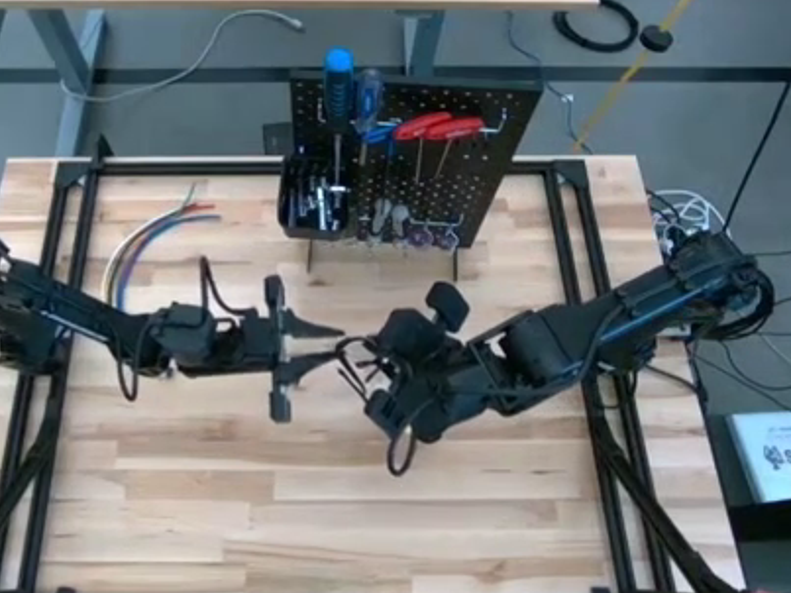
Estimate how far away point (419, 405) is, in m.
0.598
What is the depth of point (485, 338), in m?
0.616
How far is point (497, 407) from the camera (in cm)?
62.8
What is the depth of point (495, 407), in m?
0.626
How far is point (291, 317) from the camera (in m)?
0.781
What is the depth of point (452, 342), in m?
0.678
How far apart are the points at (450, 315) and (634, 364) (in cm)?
35.2
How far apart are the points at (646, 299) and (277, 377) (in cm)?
41.1
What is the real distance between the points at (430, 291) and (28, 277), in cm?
45.7
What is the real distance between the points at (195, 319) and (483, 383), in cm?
32.4
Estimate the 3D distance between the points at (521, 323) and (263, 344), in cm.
28.5
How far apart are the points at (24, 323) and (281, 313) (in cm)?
36.9
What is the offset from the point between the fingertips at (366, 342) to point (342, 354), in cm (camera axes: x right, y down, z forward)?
-3.1, 1.3, -1.2
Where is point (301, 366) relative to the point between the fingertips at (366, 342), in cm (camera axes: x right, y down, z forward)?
-8.2, 2.6, -2.4
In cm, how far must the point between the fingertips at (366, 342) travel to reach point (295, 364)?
9.6
